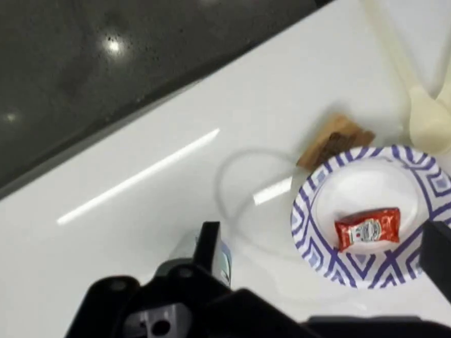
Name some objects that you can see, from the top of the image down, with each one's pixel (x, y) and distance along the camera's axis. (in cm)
1. brown snack wrapper: [339, 134], 32.9 cm
2. red ketchup packet: [363, 227], 36.5 cm

